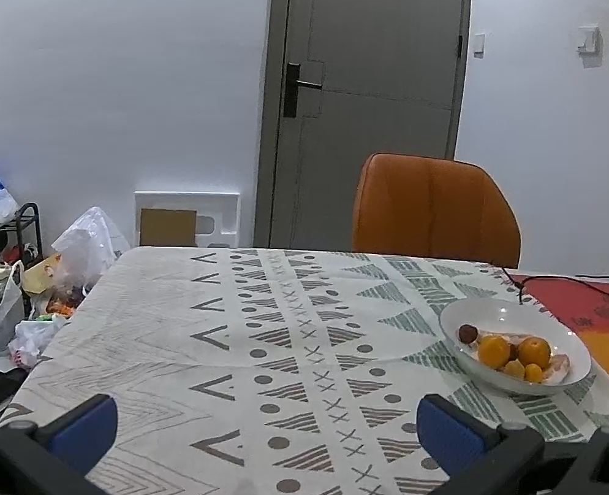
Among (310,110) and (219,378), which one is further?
(310,110)

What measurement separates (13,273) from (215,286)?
4.403 ft

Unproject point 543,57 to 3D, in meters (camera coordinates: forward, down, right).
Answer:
(1.346, -0.678, 0.843)

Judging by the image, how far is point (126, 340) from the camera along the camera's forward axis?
0.471 meters

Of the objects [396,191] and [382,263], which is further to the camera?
[396,191]

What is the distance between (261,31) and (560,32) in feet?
3.809

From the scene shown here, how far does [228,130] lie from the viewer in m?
1.863

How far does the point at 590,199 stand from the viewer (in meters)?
1.160

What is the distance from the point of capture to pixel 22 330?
4.650ft

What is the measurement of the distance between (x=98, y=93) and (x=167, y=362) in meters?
1.656

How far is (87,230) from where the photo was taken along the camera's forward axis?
5.493ft

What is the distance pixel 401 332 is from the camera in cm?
55.8

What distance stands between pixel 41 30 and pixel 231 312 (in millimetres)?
1773

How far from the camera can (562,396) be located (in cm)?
45.4

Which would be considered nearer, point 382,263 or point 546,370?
point 546,370

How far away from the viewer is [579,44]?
1.125 meters

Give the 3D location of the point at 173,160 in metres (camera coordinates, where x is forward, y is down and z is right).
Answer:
(1.864, -0.377, -0.550)

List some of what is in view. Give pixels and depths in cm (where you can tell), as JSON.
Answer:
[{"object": "dark red fruit", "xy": [467, 333]}, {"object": "orange chair", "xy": [436, 214], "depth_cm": 111.6}, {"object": "grey door", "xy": [371, 63], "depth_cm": 185.4}, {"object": "patterned tablecloth", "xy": [274, 333], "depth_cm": 51.7}]
